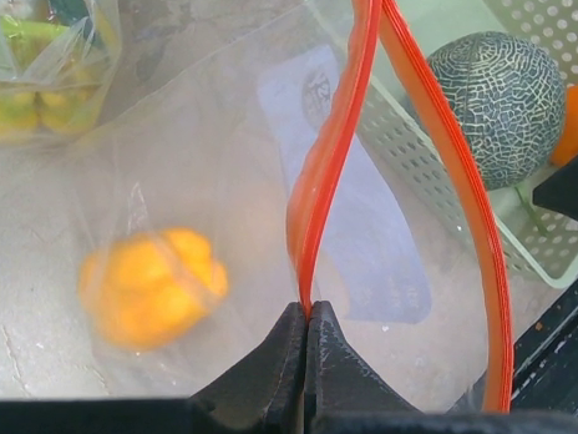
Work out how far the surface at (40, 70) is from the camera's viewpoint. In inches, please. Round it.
roughly 8 inches

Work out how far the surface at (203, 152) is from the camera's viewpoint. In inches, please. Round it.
roughly 15 inches

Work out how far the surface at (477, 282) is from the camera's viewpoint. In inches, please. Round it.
roughly 17 inches

